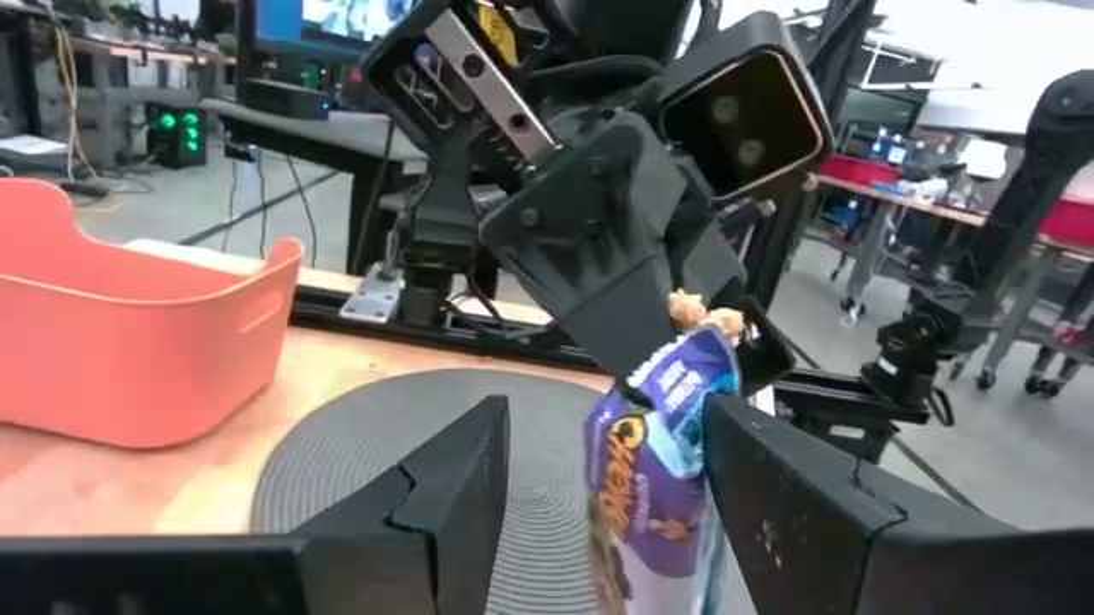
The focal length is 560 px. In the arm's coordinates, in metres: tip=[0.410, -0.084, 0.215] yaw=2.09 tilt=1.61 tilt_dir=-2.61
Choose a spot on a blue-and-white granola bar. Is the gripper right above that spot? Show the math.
Blue-and-white granola bar: pixel (655, 460)
Going straight down, the gripper lands: below the picture
Error right in the picture: about 0.014 m
Error up in the picture: about 0.002 m
Picture right, in the arm's axes = (cos(yaw), sin(yaw)) = (cos(2.09), sin(2.09)) = (-0.496, 0.868)
Picture up, in the arm's axes = (-sin(yaw), cos(yaw)) = (-0.868, -0.496)
Move = error right * picture right + error up * picture up = 0.014 * (-0.496, 0.868) + 0.002 * (-0.868, -0.496) = (-0.009, 0.011) m
Target = tip + move = (0.410, -0.084) + (-0.009, 0.011) = (0.401, -0.073) m
Length of the move = sqrt((-0.009)^2 + 0.011^2) = 0.014 m
Lined up (within 0.02 m)? 0.014 < 0.02, so yes
